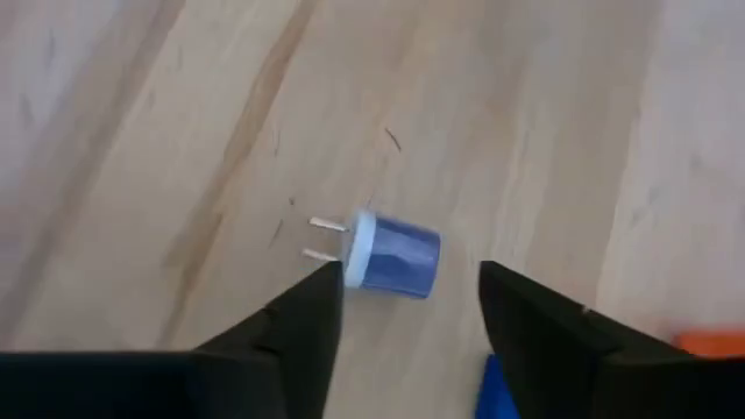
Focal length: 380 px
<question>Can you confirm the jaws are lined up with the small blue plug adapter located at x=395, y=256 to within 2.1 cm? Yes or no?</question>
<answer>yes</answer>
